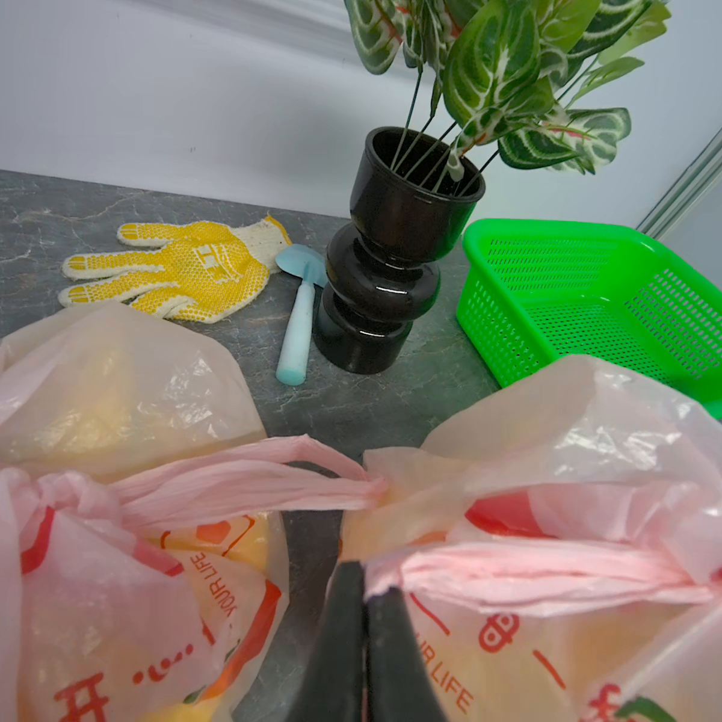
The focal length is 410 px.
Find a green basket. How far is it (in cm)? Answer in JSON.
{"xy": [569, 287], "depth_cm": 58.6}
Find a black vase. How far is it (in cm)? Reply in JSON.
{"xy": [408, 221], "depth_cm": 27.8}
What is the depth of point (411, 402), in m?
0.389
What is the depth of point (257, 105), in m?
0.468
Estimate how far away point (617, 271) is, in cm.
59.6
